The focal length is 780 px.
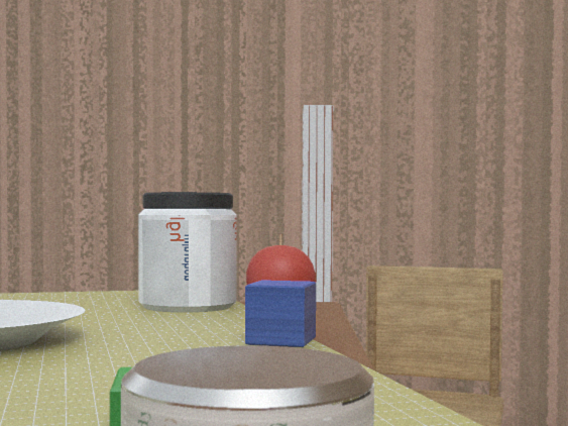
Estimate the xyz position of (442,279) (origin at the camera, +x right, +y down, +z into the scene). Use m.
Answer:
(0.494, 0.207, 2.431)

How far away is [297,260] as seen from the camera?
2.236ft

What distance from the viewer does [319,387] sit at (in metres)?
0.232

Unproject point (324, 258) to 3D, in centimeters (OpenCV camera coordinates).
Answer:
(11.9, 13.6, 229.6)

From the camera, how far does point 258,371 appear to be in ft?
0.824

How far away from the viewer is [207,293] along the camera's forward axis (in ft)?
2.214

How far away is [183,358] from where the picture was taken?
0.895 ft

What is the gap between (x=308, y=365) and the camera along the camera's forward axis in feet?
0.859

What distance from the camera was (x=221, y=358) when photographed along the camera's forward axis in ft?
0.897

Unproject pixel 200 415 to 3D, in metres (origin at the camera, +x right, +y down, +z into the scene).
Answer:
(-0.024, 0.058, 0.222)

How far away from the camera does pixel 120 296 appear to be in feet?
2.640

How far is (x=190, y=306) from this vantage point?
670mm
